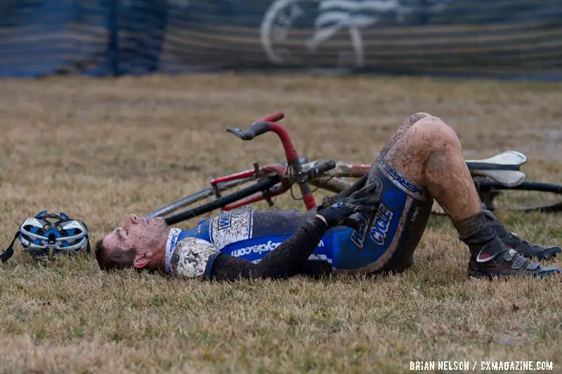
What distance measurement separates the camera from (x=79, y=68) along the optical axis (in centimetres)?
3600

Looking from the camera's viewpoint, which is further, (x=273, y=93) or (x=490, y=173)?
(x=273, y=93)

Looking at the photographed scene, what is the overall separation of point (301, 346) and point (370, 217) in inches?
81.1

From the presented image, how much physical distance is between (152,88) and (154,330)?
2640 cm

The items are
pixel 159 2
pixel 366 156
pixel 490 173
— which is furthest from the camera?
pixel 159 2

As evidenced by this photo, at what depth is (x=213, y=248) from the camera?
9.66 metres

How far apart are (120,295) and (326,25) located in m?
25.8

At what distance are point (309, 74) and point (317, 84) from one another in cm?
156

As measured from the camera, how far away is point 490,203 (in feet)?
42.4

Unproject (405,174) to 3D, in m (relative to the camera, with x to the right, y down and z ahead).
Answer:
(0.65, -0.07, 9.24)

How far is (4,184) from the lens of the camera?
16.3m

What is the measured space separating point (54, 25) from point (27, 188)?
64.6 feet

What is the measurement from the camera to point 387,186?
9.37m

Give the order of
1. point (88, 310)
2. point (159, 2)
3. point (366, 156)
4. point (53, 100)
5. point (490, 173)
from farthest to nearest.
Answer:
point (159, 2) → point (53, 100) → point (366, 156) → point (490, 173) → point (88, 310)

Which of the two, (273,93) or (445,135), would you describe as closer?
(445,135)

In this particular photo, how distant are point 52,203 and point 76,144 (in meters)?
6.88

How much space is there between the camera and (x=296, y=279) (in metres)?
9.65

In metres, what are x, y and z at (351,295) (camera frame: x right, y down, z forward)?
(0.36, 0.56, 9.07)

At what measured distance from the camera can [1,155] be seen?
64.3ft

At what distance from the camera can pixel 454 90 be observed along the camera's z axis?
31.7 meters

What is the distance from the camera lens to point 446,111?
27.2 m

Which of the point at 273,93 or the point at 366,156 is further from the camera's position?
the point at 273,93

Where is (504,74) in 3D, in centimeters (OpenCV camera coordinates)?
(425, -214, 3350)
